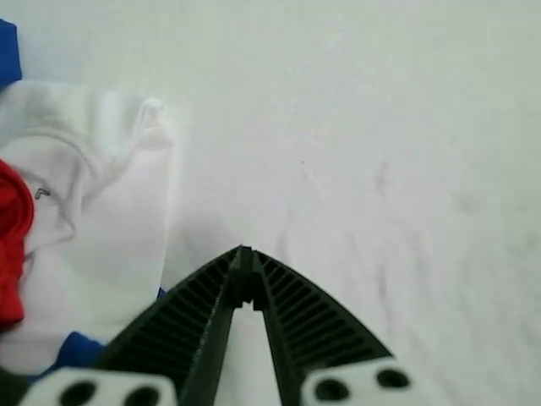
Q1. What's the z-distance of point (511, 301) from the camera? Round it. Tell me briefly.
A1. Approximately 0.14 metres.

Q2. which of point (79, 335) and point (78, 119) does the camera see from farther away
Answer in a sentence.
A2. Point (78, 119) is deeper.

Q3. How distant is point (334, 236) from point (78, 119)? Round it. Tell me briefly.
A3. 0.11 metres or so.

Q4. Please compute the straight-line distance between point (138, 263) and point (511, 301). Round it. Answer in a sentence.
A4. It's about 0.14 metres.

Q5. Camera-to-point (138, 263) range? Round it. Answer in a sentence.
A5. Its depth is about 0.14 metres.

